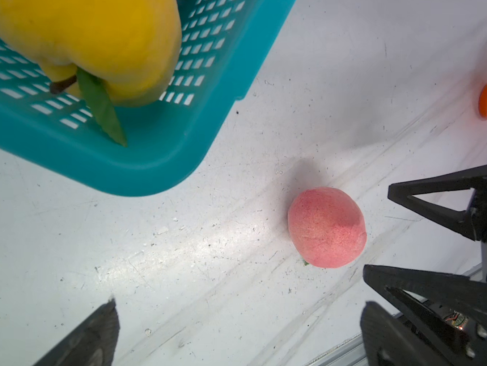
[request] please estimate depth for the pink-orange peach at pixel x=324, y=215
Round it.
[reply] 0.22 meters
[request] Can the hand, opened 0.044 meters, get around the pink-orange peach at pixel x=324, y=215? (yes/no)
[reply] no
